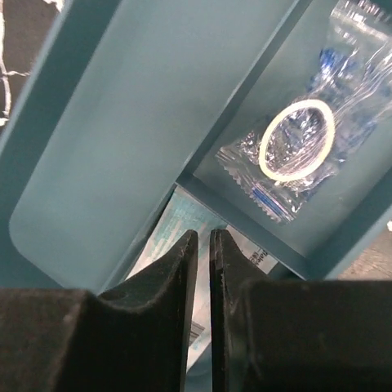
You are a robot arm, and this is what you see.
Prompt: How far to the left or right of where the gripper is pointing is the dark-teal divided tray at 122,122?
Response: Left: 0.041m.

Prompt: If the hand keeps moving straight where it points, how far until the fingertips are level with the dark-teal divided tray at 122,122?
Response: Approx. 0.051m.

